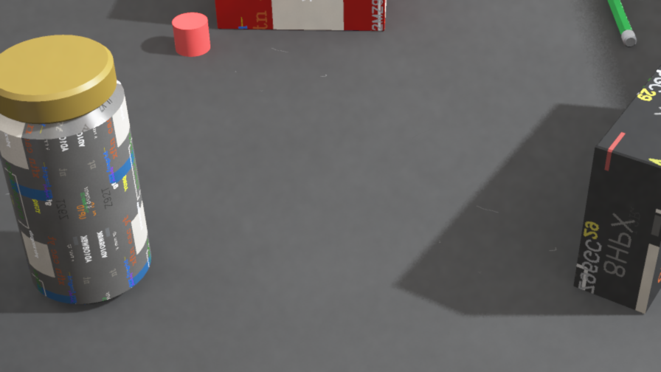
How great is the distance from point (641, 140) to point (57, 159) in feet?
0.862

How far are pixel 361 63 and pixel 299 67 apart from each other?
4.2 cm

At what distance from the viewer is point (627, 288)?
513 millimetres

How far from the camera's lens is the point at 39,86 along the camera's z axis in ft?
1.508

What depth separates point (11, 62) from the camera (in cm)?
47.7

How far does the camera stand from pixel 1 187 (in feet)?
2.002

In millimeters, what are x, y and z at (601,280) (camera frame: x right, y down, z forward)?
(133, 46, 519)

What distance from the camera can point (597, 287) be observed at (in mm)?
523

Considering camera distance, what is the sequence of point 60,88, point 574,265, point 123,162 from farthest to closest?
point 574,265, point 123,162, point 60,88

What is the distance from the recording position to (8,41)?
29.41 inches

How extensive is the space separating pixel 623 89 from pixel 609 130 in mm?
200

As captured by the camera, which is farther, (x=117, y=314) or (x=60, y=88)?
(x=117, y=314)

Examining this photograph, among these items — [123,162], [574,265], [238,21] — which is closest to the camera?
[123,162]

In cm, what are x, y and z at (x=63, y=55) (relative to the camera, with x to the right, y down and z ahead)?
(-12.1, -5.9, 48.1)

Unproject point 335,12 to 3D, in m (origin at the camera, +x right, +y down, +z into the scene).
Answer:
(0.003, -0.121, 0.739)

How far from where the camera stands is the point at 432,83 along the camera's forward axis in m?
0.689

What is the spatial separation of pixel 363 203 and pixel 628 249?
6.04 inches

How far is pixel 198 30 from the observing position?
2.342 ft

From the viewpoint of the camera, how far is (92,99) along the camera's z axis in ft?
1.526

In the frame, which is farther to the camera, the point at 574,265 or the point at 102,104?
the point at 574,265

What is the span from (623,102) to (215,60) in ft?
0.884

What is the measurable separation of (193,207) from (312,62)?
168 millimetres
